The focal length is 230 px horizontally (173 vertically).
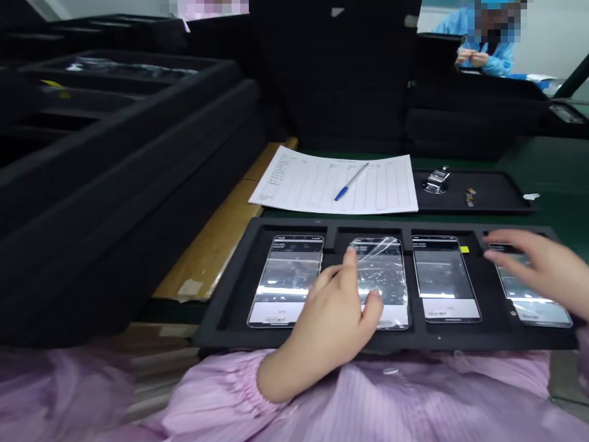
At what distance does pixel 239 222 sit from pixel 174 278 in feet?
0.425

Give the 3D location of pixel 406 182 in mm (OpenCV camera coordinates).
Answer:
(212, -100, 404)

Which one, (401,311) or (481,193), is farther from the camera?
(481,193)

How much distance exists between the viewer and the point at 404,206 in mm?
366

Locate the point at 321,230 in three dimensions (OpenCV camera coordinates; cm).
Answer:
(4.3, 1.9, 36.6)

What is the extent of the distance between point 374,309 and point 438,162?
510 mm

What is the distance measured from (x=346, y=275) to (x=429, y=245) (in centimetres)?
16.3

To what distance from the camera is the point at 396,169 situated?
1.461 ft

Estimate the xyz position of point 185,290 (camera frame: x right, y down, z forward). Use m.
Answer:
(-0.130, 0.118, 0.350)

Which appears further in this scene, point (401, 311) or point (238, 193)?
point (238, 193)

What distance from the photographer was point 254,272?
1.146 ft

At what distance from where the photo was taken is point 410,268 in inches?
11.53

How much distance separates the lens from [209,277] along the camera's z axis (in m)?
0.358

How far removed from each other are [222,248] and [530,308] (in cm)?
44.6

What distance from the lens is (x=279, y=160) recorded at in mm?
507

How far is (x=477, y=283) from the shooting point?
0.842ft

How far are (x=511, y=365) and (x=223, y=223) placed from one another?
1.963 ft

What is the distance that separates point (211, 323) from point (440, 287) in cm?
28.4

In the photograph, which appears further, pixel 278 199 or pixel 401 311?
pixel 278 199

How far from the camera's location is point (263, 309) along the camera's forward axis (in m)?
0.305

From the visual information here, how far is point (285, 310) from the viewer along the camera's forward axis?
29.6cm
